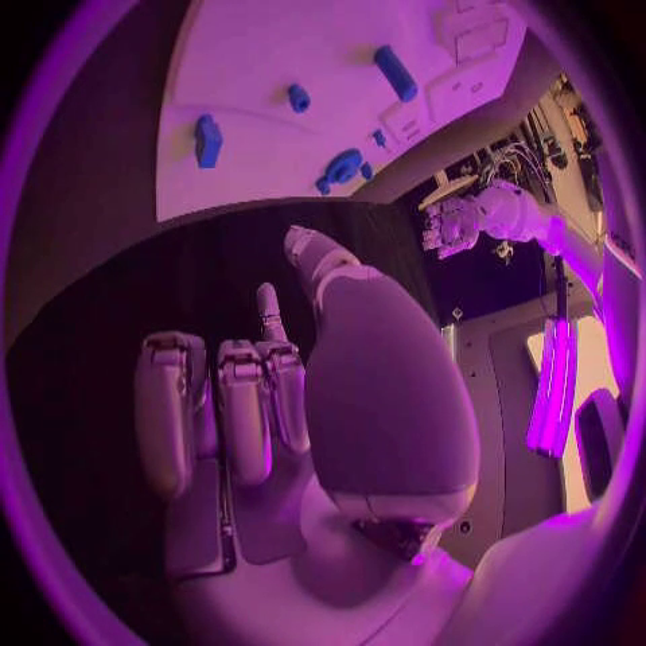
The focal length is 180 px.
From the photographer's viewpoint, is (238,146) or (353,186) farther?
(353,186)

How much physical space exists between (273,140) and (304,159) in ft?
0.207

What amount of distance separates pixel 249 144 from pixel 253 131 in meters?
0.014

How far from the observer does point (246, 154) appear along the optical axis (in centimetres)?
13.4

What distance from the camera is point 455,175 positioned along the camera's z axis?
110.0 centimetres

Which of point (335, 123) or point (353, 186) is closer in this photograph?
point (335, 123)

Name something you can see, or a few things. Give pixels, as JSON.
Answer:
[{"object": "board", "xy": [269, 69]}]

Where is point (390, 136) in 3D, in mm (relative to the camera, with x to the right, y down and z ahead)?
(112, -229, 210)

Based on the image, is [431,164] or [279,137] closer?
[279,137]

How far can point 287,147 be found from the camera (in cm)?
15.5

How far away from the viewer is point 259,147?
0.441 feet

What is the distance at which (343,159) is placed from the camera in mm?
211

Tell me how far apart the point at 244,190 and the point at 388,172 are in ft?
1.144

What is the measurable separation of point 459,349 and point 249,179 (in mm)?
2583

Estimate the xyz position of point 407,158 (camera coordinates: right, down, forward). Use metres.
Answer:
(0.196, -0.289, 0.309)

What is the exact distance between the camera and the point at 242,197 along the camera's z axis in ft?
0.630

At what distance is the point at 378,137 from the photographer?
0.628 feet

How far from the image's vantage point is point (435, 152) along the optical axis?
0.325 meters
